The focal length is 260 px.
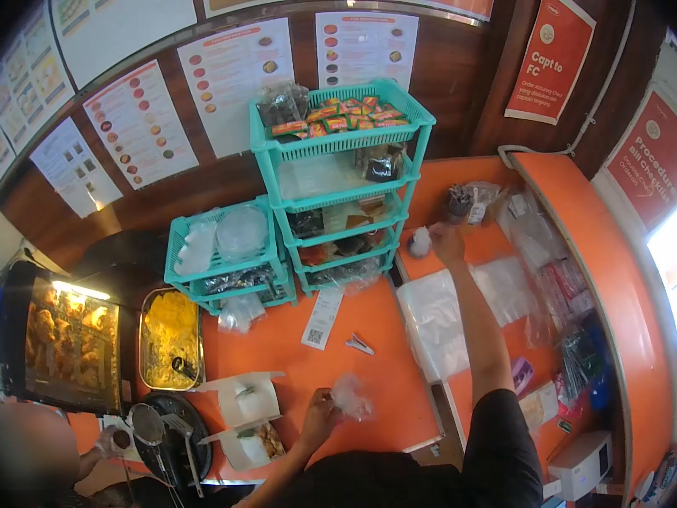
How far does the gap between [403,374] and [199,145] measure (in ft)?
2.80

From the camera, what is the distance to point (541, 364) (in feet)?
1.99

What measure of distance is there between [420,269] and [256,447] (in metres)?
0.77

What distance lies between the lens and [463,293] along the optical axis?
19.61 inches

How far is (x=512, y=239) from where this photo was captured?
0.85m

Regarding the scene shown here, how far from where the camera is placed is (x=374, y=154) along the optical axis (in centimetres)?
53.5

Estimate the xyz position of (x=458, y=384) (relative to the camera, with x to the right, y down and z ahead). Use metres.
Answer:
(0.342, 0.371, 0.616)

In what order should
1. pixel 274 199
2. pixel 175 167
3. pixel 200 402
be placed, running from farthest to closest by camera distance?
pixel 200 402 > pixel 175 167 > pixel 274 199

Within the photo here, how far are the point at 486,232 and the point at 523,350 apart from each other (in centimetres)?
48.3

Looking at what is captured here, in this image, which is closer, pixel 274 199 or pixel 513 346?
pixel 274 199

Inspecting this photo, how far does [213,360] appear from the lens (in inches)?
29.57

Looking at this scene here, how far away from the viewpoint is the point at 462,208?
2.251 ft

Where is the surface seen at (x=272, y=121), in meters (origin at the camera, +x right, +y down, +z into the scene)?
(-0.126, -0.251, 0.437)

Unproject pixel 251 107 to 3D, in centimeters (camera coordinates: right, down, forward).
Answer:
(-16.7, -28.0, 41.9)

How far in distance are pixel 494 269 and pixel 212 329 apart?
0.97m

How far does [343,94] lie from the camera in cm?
46.8

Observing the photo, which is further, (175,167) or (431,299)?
(431,299)

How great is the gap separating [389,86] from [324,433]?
75.9 centimetres

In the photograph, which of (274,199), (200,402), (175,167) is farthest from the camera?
(200,402)

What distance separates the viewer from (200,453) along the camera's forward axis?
54.1cm

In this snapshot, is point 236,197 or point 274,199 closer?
point 274,199

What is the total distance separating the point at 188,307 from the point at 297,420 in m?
0.53

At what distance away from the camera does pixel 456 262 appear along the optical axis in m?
0.54
